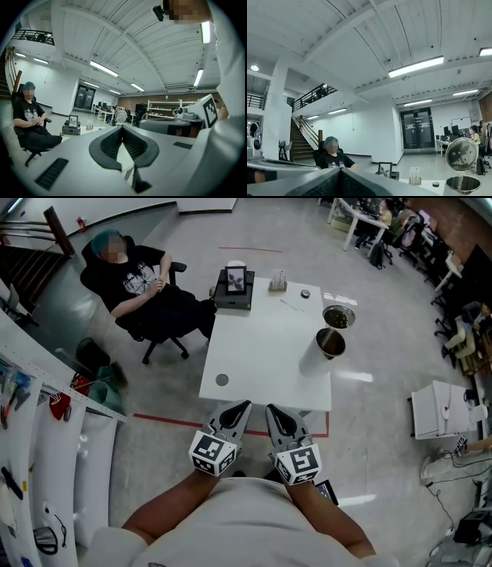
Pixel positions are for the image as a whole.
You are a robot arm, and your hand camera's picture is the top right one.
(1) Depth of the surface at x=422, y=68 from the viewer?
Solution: About 2.72m
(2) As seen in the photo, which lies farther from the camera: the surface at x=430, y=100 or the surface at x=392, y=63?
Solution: The surface at x=430, y=100
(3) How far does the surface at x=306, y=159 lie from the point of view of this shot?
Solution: About 2.73m
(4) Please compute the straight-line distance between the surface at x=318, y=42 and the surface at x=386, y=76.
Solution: About 2.06m
